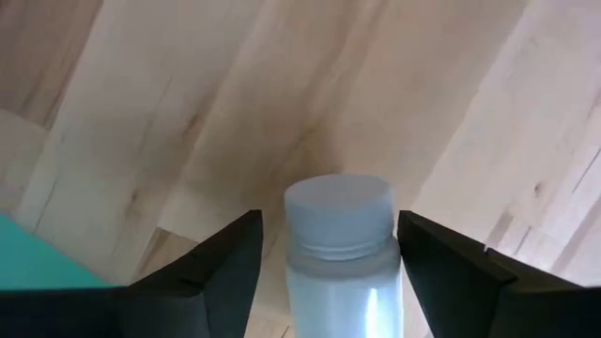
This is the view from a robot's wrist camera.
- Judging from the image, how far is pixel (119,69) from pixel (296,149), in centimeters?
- Roughly 6.2 centimeters in a straight line.
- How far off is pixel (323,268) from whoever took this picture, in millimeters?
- Around 90 millimeters.
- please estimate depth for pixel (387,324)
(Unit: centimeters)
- Estimated at 9.4 centimeters.
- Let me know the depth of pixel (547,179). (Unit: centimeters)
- Estimated at 13.5 centimeters.
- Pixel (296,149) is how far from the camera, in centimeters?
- About 11.1 centimeters.
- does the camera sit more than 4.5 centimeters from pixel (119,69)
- Yes
